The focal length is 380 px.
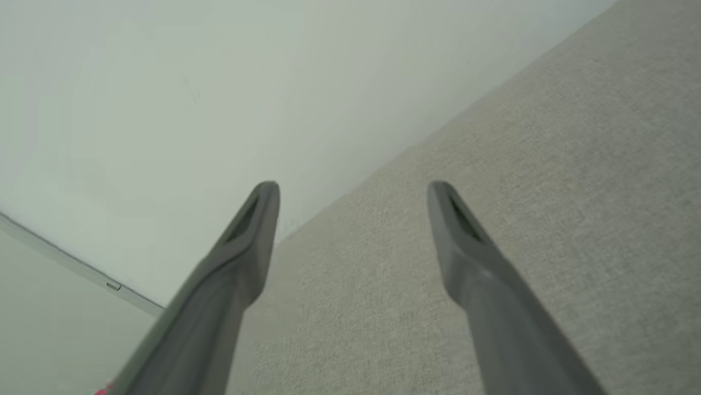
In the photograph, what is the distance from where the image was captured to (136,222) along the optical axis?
0.87m

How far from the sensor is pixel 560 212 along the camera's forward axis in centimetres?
23.4

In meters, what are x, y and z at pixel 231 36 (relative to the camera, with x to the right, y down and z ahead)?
(-0.193, -0.262, 0.582)

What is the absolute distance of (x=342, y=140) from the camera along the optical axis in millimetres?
675

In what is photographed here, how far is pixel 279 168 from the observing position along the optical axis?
2.386 feet

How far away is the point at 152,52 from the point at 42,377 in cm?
78.3

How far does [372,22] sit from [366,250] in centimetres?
36.4

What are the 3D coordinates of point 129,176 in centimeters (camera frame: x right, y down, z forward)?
(-47.3, -4.5, 78.7)

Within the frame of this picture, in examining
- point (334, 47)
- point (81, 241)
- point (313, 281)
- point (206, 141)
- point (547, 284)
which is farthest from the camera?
point (81, 241)

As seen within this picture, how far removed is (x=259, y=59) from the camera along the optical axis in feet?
1.97

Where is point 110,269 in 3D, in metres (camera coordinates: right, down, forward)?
(-0.644, 0.193, 0.994)

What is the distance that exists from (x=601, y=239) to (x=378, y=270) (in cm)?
17.7

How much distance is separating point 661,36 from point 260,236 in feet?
1.14

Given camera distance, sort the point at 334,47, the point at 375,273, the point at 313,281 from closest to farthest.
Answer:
1. the point at 375,273
2. the point at 313,281
3. the point at 334,47

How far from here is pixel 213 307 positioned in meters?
0.07

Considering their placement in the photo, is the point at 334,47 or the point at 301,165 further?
the point at 301,165

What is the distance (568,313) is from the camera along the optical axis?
19.5 cm

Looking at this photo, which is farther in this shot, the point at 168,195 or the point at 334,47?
the point at 168,195

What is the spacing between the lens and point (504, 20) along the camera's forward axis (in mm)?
524

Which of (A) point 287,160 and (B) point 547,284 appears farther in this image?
(A) point 287,160

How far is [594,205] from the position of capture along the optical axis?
220mm

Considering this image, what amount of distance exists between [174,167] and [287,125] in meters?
0.27

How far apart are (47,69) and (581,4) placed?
91.1 centimetres
